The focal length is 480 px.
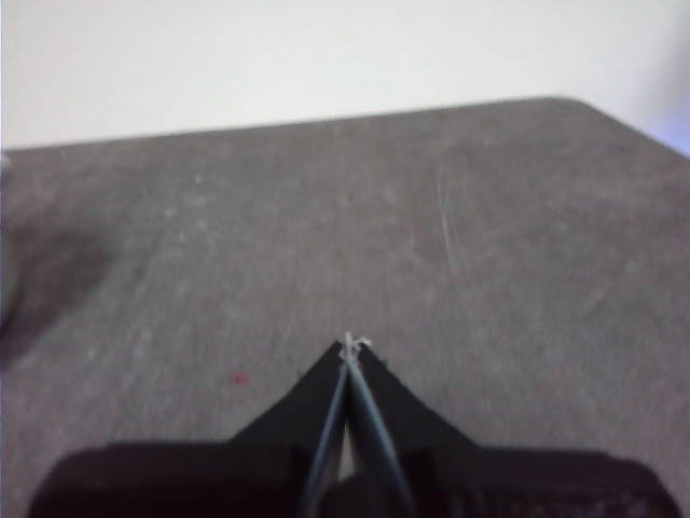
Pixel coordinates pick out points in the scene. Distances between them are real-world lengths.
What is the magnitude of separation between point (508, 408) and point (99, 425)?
0.23 meters

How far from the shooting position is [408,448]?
0.257ft

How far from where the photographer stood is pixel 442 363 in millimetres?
296

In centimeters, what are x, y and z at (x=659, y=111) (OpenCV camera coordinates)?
(48.3, -23.0, 77.0)

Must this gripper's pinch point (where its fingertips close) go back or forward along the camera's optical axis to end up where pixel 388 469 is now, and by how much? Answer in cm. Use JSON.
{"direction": "back", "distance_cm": 5.3}

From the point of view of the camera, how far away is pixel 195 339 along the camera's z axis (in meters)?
0.33

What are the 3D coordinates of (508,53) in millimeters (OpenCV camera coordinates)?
(220, -290, 694)

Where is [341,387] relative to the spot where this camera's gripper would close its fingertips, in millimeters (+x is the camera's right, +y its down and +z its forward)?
(-3, 3, -25)

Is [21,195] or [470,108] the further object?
[470,108]

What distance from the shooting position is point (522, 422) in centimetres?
25.8

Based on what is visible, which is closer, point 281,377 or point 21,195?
point 281,377

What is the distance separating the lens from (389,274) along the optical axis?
1.244 ft

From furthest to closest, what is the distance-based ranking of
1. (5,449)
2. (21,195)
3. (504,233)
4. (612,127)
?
(612,127) > (21,195) > (504,233) > (5,449)

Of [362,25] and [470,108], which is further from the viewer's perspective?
[470,108]

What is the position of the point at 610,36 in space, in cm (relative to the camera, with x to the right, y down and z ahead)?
(36.5, -31.4, 69.2)

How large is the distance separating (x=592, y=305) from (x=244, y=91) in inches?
21.67

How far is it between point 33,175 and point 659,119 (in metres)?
0.91

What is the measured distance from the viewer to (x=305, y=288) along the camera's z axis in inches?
14.61

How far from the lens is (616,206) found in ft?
1.47

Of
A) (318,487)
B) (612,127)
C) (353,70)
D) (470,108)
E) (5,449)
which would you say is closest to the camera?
(318,487)

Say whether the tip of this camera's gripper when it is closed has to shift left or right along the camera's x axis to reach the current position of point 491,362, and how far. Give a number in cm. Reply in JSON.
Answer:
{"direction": "right", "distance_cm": 8.3}

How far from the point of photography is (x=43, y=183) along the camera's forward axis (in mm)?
585

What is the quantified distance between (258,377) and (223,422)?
3.5cm

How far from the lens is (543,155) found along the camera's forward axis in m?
0.56

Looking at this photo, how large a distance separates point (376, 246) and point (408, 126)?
12.57 inches

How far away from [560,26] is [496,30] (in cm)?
9.0

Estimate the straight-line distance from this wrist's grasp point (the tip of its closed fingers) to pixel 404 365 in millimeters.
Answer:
171
